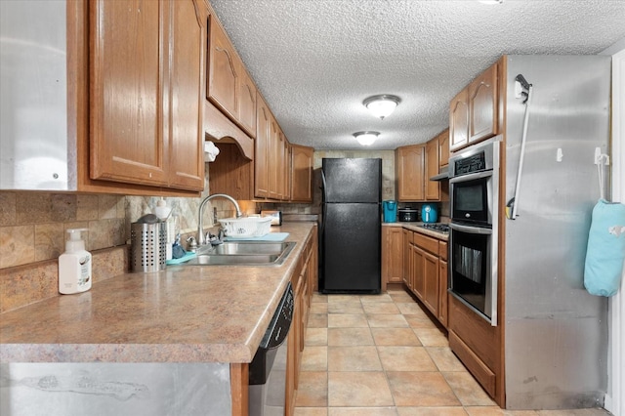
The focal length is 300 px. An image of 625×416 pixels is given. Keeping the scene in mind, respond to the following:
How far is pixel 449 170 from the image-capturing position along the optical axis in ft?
7.93

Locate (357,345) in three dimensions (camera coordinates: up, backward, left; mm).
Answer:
(-1149, -2531, -380)

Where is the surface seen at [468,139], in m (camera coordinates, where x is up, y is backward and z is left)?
(0.50, -2.18, -1.13)

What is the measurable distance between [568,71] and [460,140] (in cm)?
72

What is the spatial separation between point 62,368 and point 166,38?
3.13 ft

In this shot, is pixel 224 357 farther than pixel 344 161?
No

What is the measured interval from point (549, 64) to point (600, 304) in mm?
1431

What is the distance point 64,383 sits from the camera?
2.05ft

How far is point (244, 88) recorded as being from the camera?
75.9 inches

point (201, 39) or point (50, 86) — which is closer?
point (50, 86)

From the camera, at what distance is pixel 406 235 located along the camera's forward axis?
13.1ft

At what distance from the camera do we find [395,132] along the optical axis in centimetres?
360

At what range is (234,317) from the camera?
29.2 inches

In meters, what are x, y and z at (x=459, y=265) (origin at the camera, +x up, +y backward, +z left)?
(-0.43, -2.25, -1.09)

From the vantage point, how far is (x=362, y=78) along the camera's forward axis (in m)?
2.13

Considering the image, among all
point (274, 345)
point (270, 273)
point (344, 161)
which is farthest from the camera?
point (344, 161)

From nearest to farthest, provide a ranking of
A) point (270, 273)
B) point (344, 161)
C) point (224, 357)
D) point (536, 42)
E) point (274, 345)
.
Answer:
point (224, 357) → point (274, 345) → point (270, 273) → point (536, 42) → point (344, 161)

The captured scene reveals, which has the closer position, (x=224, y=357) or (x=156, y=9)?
(x=224, y=357)

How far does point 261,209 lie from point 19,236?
3346 millimetres

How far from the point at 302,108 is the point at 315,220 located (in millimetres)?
2114

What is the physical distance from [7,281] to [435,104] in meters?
2.84

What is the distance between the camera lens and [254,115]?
220 cm

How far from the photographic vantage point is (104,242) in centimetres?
116
